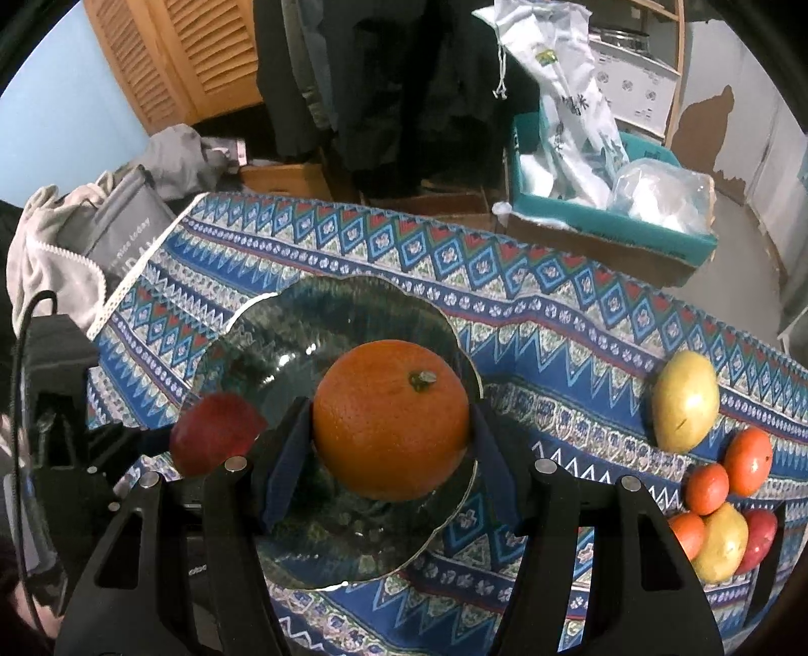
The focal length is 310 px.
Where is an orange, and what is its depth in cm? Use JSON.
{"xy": [391, 406], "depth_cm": 9.7}
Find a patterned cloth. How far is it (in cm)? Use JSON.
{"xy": [565, 338], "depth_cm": 21.3}
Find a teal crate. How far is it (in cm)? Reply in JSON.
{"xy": [601, 224], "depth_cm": 32.8}
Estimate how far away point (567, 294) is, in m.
0.224
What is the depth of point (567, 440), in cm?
18.1
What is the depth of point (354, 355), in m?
0.116
